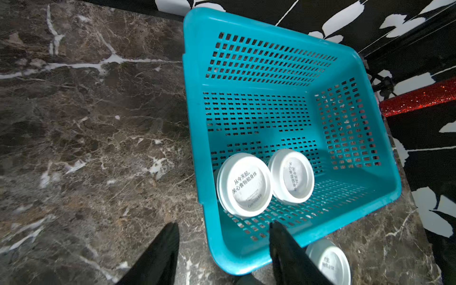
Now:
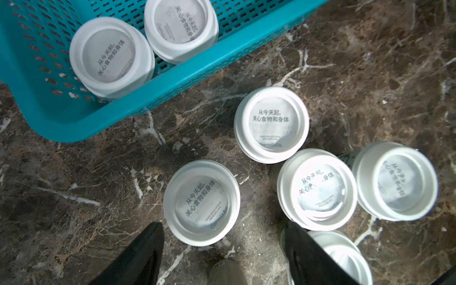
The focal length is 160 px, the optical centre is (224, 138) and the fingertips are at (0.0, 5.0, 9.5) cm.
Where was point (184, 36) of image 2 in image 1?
[291, 185]
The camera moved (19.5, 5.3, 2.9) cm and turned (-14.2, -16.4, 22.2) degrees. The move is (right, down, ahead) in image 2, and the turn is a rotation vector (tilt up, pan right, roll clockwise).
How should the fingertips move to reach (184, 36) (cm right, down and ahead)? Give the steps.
Same point in image 1: (291, 185)
Lens distortion: small
Without the rotation = (291, 185) rotated by (14.2, 16.4, -22.2) degrees = (359, 107)
Parallax in x = 359 − 184 = 175 px
Pixels from centre = 359 − 224 = 135 px
Depth = (focal length × move right − pixels from centre × move ahead) / parallax = (160 × 19.5 − 135 × 2.9) / 175 = (3120 − 391.5) / 175 = 2728.5 / 175 = 15.6 cm
Right of the camera ≈ -3.8 cm
Down from the camera ≈ -9.3 cm
Offset = (right, down, depth) − fingertips = (-3.8, -9.3, 15.6) − (0.0, 5.0, 9.5) = (-3.8, -14.3, 6.1) cm
Between the fingers? no
